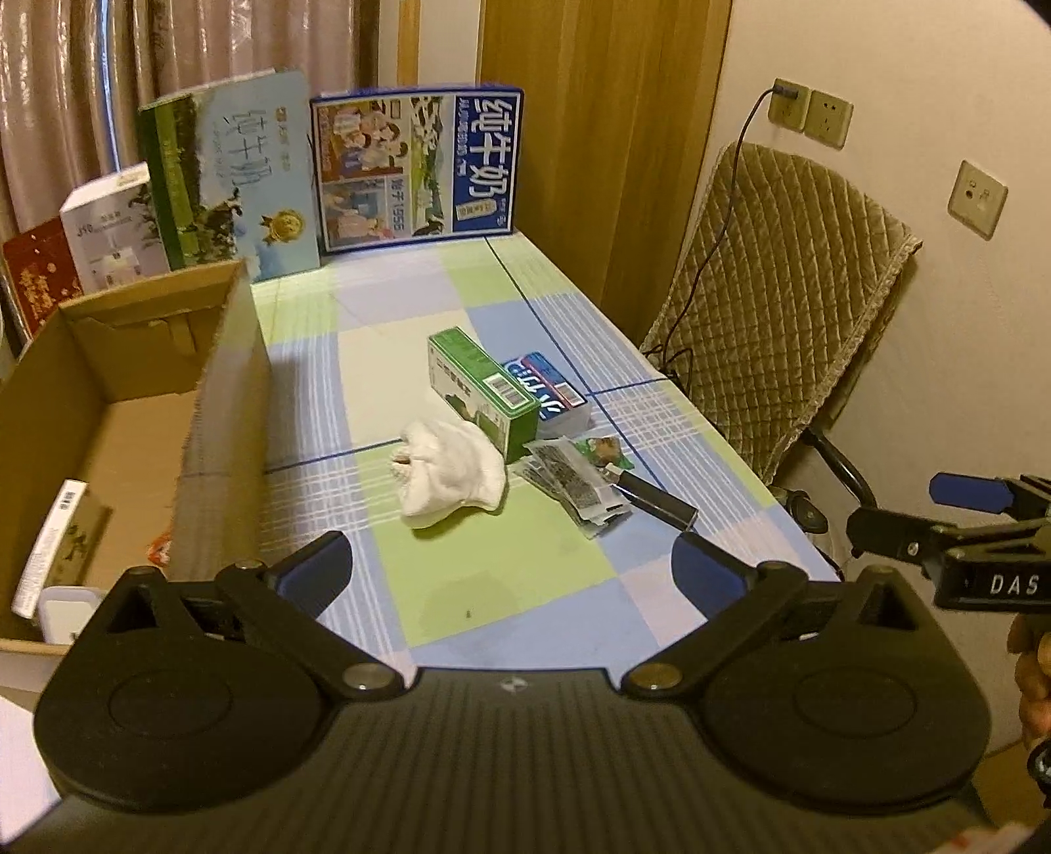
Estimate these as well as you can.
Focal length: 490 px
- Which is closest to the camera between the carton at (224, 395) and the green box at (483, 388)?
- the carton
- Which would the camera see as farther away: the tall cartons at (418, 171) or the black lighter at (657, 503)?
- the tall cartons
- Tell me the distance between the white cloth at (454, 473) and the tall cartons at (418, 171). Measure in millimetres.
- approximately 459 millimetres
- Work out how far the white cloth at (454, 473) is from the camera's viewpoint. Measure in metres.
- approximately 0.328 metres
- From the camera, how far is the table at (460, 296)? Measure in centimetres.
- approximately 56.5 centimetres
